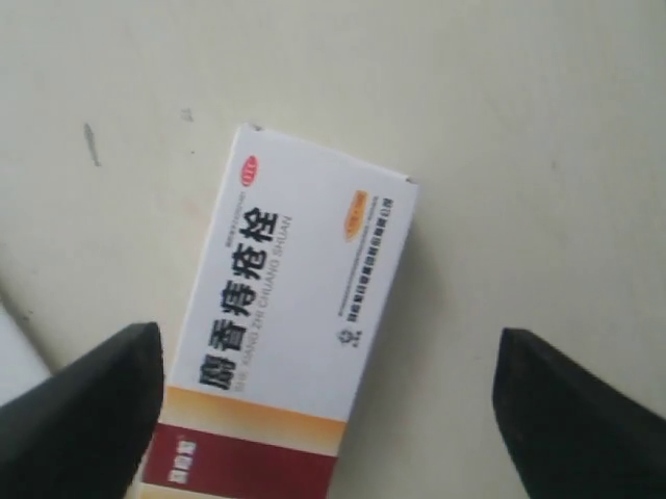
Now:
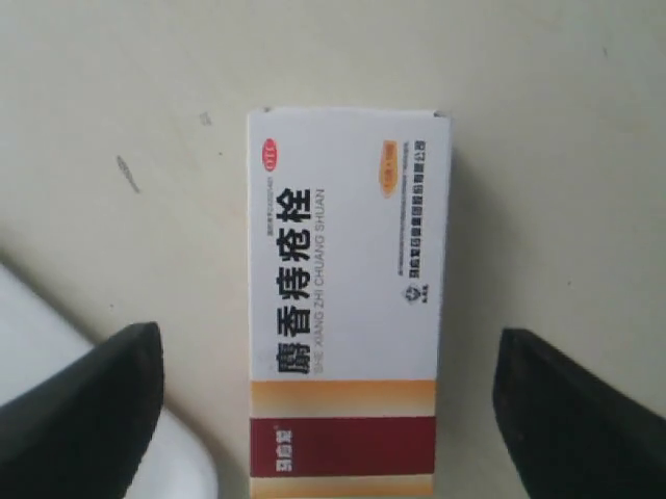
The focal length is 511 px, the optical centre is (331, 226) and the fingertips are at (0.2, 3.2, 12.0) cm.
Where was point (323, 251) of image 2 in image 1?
[274, 275]
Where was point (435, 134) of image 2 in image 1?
[403, 197]
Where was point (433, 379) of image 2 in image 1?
[344, 421]
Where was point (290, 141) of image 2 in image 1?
[273, 165]
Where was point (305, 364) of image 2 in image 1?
[227, 380]
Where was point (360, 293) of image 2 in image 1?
[298, 324]
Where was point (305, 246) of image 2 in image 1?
[259, 266]
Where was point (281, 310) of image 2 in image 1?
[218, 322]
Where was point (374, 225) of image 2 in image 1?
[328, 263]
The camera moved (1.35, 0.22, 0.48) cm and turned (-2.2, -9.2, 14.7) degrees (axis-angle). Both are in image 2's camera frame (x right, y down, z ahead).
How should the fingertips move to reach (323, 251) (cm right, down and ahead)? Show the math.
Match in image 1: (274, 275)
Lens distortion: small
Without the rotation = (274, 275) rotated by (2.2, 9.2, -14.7) degrees = (367, 258)
Parallax in x = 367 − 323 = 44 px
Pixels from centre = 367 − 331 = 36 px
Depth = (focal length × move right − pixels from centre × move ahead) ÷ parallax = (511 × 1.35 − 36 × 0.48) ÷ 44 = (689.85 − 17.28) ÷ 44 = 672.57 ÷ 44 = 15.3 cm
Right of the camera = (x − centre x) × depth ÷ focal length = (323 − 331) × 15.3 ÷ 511 = -0.2 cm
Down from the camera = (y − centre y) × depth ÷ focal length = (251 − 226) × 15.3 ÷ 511 = 0.7 cm
From the fingertips = (right, down, depth) − fingertips = (-0.2, 0.7, 15.3) − (0.2, 3.2, 12.0) = (-0.4, -2.5, 3.3) cm
Between the fingers? no
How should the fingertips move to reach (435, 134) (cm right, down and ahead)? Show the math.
Match in image 1: (403, 197)
Lens distortion: small
Without the rotation = (403, 197) rotated by (2.2, 9.2, -14.7) degrees = (476, 147)
Parallax in x = 476 − 435 = 41 px
Pixels from centre = 476 − 331 = 145 px
Depth = (focal length × move right − pixels from centre × move ahead) ÷ parallax = (511 × 1.35 − 145 × 0.48) ÷ 41 = (689.85 − 69.6) ÷ 41 = 620.25 ÷ 41 = 15.1 cm
Right of the camera = (x − centre x) × depth ÷ focal length = (435 − 331) × 15.1 ÷ 511 = 3.1 cm
Down from the camera = (y − centre y) × depth ÷ focal length = (134 − 226) × 15.1 ÷ 511 = -2.7 cm
From the fingertips = (right, down, depth) − fingertips = (3.1, -2.7, 15.1) − (0.2, 3.2, 12.0) = (2.9, -5.9, 3.1) cm
Between the fingers? no
